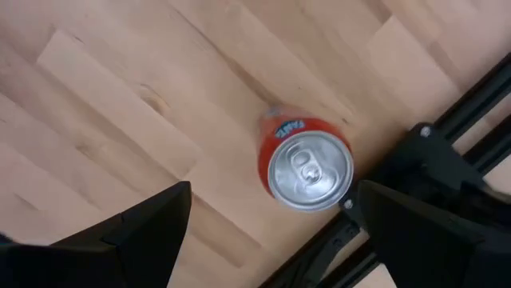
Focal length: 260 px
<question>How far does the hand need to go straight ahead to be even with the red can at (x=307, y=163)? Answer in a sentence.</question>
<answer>In the pointing direction, the distance still to close between the jaws and the red can at (x=307, y=163) is 4.7 centimetres.</answer>
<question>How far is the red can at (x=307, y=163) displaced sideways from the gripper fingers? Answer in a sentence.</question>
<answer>For the fingers to line up with the red can at (x=307, y=163), the hand should shift 2.2 centimetres right.</answer>
